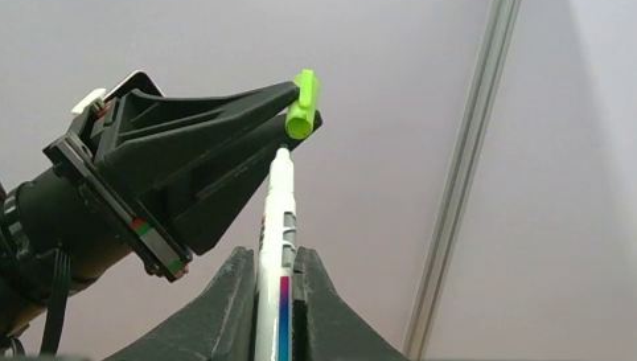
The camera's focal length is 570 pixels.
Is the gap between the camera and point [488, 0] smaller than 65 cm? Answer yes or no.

No.

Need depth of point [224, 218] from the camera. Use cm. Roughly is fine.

24

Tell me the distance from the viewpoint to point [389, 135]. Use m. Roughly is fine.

0.88

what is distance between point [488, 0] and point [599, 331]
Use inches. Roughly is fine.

20

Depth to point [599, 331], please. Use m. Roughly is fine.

0.76

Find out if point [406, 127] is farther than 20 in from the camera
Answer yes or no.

Yes.

